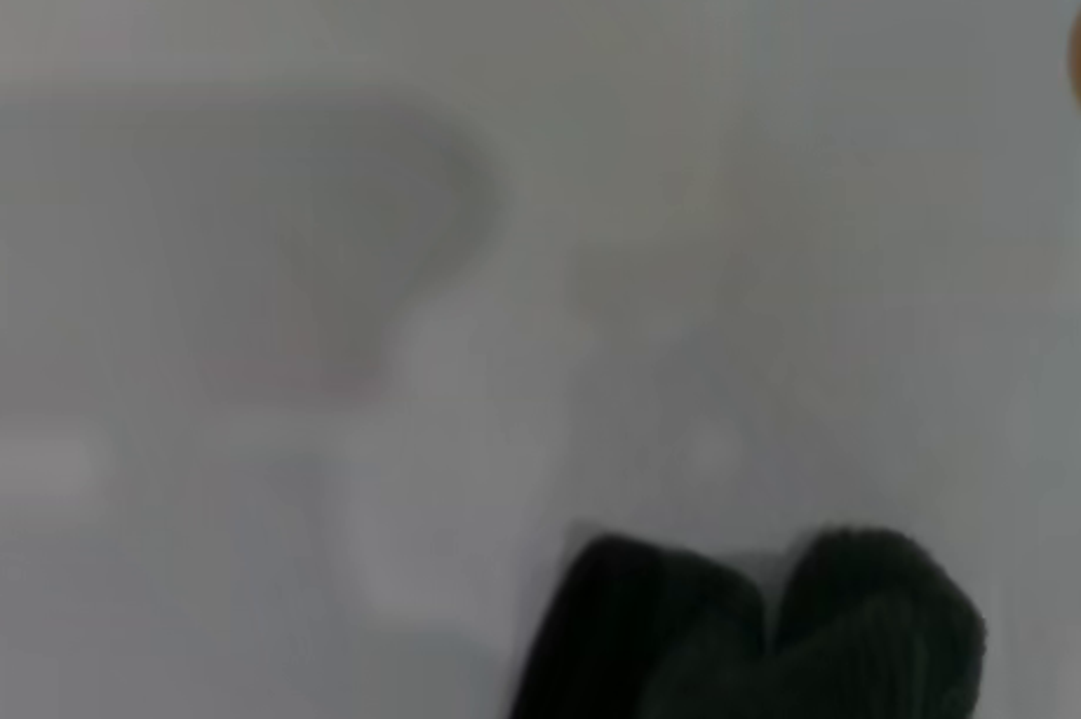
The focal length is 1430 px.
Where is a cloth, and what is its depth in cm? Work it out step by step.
Position in the image: (755, 637)
Edge pixels: (539, 628), (985, 628)
Size in pixels = 985 − 539 = 446 px
Real size ≈ 7.0 cm
Depth = focal length × real size ÷ size in pixels = 1430 × 7.0 ÷ 446 = 22.4 cm
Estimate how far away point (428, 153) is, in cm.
23.3
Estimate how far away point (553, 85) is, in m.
0.238
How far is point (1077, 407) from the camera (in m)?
0.238
